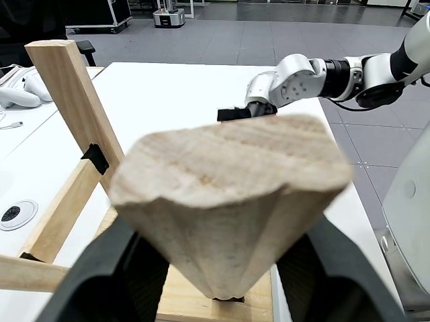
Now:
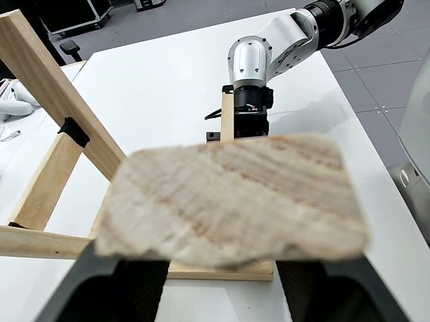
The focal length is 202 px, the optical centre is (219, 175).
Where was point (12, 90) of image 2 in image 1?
[23, 79]
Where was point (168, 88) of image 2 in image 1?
[180, 114]
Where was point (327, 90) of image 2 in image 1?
hidden
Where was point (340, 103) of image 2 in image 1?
hidden
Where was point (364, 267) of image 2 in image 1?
on the gripper
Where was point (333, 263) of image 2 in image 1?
on the gripper
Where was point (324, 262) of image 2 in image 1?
on the gripper
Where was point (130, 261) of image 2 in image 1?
on the gripper
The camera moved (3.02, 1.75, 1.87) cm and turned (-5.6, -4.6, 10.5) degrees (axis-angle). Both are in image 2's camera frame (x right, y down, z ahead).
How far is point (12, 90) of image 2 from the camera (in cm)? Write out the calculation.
In image 1: (23, 79)
Lens distortion: small
Corrected for the turn = (23, 79) rotated by (5.6, 4.6, -10.5) degrees = (30, 98)
Shift in x = 30 − 12 = 18 px
Pixels from centre = 30 − 219 = -189 px
Depth = (focal length × move right − pixels from centre × move ahead) / shift = (202 × 3.02 − (-189) × 1.87) / 18 = (610.04 − (-353.43)) / 18 = 963.47 / 18 = 53.5 cm
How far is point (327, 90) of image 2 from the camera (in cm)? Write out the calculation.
In image 1: hidden, so can't triangulate
Estimated depth ≈ 38.8 cm
